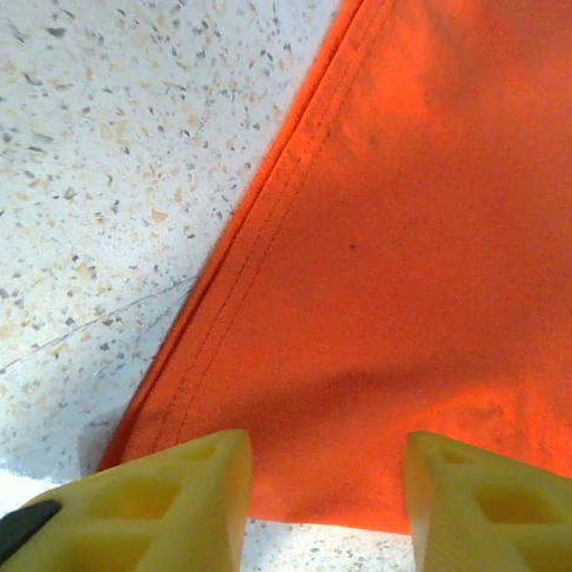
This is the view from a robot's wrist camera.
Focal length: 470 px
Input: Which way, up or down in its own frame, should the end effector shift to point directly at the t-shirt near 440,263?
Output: The gripper should go down.
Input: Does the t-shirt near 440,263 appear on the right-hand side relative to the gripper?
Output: yep
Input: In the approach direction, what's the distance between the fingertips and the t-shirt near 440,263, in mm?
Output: 167 millimeters along the approach axis.
